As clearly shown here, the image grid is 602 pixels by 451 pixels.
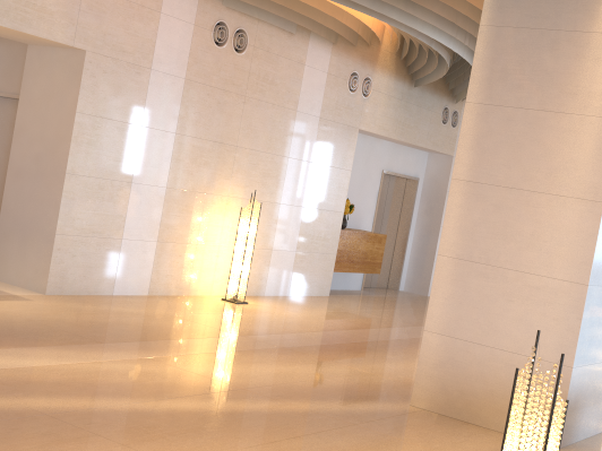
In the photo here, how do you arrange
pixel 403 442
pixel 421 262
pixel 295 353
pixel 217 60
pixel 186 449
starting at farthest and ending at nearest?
pixel 421 262 → pixel 217 60 → pixel 295 353 → pixel 403 442 → pixel 186 449

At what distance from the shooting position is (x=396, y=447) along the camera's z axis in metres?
6.71

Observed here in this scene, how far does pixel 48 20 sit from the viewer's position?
997 cm

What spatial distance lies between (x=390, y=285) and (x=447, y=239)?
1044 centimetres

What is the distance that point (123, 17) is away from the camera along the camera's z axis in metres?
10.8

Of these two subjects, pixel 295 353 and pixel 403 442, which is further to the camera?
pixel 295 353

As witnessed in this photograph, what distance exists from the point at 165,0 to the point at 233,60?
57.1 inches

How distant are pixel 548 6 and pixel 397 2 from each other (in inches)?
110

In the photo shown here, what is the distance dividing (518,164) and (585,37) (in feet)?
3.51

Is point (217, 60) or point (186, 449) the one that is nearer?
point (186, 449)

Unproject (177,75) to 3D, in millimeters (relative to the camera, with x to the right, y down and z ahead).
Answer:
(-1442, -1751, 11673)

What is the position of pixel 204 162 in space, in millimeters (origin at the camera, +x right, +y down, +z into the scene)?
(-1192, -780, 12356)

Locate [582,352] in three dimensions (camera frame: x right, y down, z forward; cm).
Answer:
(213, 96, 759)

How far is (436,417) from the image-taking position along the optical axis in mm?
7873

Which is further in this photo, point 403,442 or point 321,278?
point 321,278

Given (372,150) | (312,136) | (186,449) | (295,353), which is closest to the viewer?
(186,449)

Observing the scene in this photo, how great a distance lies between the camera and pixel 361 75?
15085mm

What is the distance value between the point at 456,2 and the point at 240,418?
581 centimetres

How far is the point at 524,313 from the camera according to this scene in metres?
7.69

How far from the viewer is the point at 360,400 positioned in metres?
8.01

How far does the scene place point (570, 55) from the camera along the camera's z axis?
300 inches

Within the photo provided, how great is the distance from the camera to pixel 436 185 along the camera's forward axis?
18367 millimetres

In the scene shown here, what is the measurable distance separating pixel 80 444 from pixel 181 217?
22.3 ft
